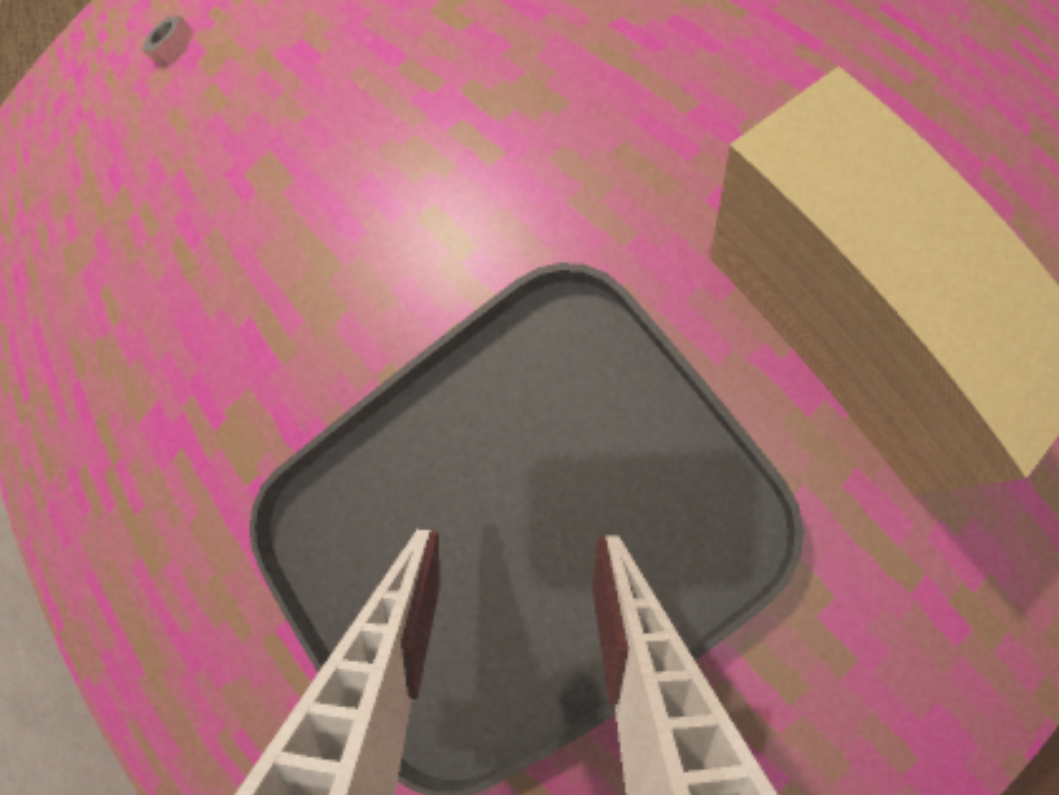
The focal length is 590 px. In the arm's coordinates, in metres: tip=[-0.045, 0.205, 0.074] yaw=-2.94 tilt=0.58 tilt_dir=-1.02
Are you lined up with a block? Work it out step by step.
Block: at (901, 291)
Spot straight below the gripper: (555, 549)
Offset right in the picture ≈ 0.096 m
Offset up in the picture ≈ 0.063 m
Picture right, in the arm's axes = (cos(yaw), sin(yaw)) = (cos(-2.94), sin(-2.94)) = (-0.980, -0.200)
Picture up, in the arm's axes = (-sin(yaw), cos(yaw)) = (0.200, -0.980)
Move = offset right × picture right + offset up × picture up = 0.096 × (-0.980, -0.200) + 0.063 × (0.200, -0.980) = (-0.081, -0.081) m
Target = tip + move = (-0.045, 0.205) + (-0.081, -0.081) = (-0.126, 0.124) m
Length of the move = √((-0.081)² + (-0.081)²) = 0.115 m
Lined up (within 0.02 m)? 0.115 ≥ 0.02, so no
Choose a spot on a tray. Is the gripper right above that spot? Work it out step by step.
Tray: at (525, 513)
Spot straight below the gripper: (555, 549)
Offset right in the picture ≈ -0.011 m
Offset up in the picture ≈ 0.011 m
Picture right, in the arm's axes = (cos(yaw), sin(yaw)) = (cos(-2.94), sin(-2.94)) = (-0.980, -0.200)
Picture up, in the arm's axes = (-sin(yaw), cos(yaw)) = (0.200, -0.980)
Move = offset right × picture right + offset up × picture up = -0.011 × (-0.980, -0.200) + 0.011 × (0.200, -0.980) = (0.013, -0.009) m
Target = tip + move = (-0.045, 0.205) + (0.013, -0.009) = (-0.032, 0.196) m
Length of the move = √(0.013² + (-0.009)²) = 0.016 m
Lined up (within 0.02 m)? 0.016 < 0.02, so yes
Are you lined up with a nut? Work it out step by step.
Nut: at (170, 44)
Spot straight below the gripper: (555, 549)
Offset right in the picture ≈ -0.272 m
Offset up in the picture ≈ 0.292 m
Picture right, in the arm's axes = (cos(yaw), sin(yaw)) = (cos(-2.94), sin(-2.94)) = (-0.980, -0.200)
Picture up, in the arm's axes = (-sin(yaw), cos(yaw)) = (0.200, -0.980)
Move = offset right × picture right + offset up × picture up = -0.272 × (-0.980, -0.200) + 0.292 × (0.200, -0.980) = (0.325, -0.232) m
Target = tip + move = (-0.045, 0.205) + (0.325, -0.232) = (0.280, -0.027) m
Length of the move = √(0.325² + (-0.232)²) = 0.399 m
Lined up (within 0.02 m)? 0.399 ≥ 0.02, so no
